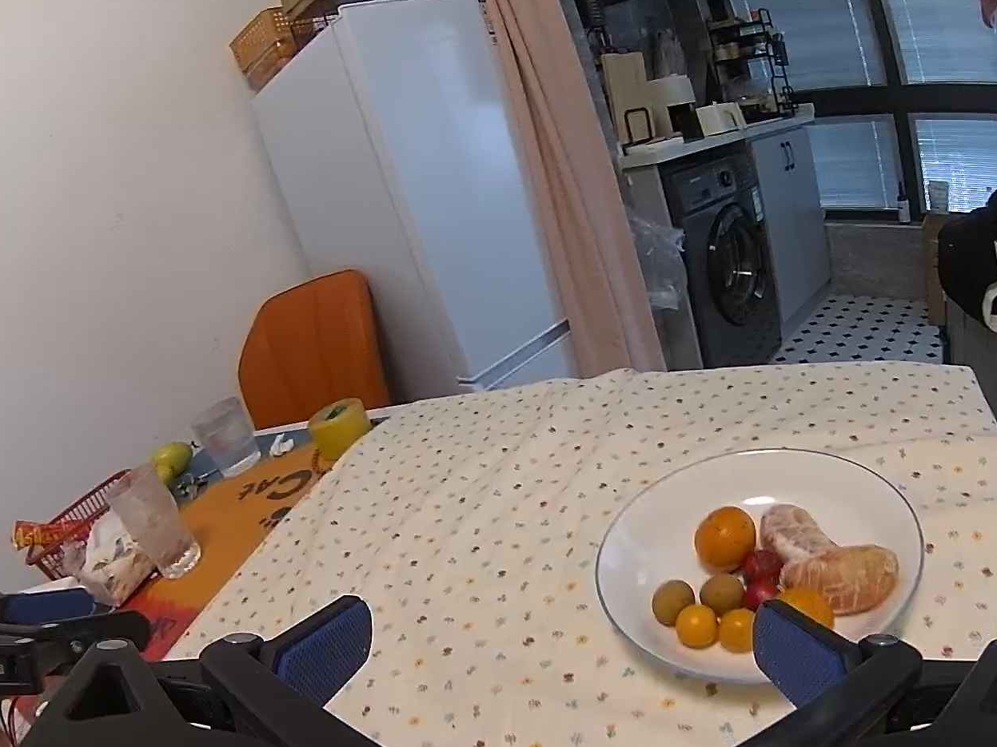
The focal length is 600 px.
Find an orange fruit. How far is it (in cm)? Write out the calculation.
Position in the image: (726, 536)
Edge pixels: (703, 562), (746, 514)
Size in the image = sqrt((746 - 703)^2 + (562 - 514)^2) = 64 px
True size: about 4.2 cm
Distance = focal length * true size / size in the image = 600 * 4.2 / 64 = 39.4 cm
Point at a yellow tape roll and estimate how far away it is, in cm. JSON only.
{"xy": [335, 427], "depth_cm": 71.5}
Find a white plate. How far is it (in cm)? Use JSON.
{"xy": [646, 546], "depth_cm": 39.9}
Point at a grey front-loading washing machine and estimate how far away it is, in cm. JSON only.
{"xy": [712, 193], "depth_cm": 175.7}
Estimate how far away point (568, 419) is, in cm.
63.1
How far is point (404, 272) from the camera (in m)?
1.174
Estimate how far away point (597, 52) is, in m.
1.480
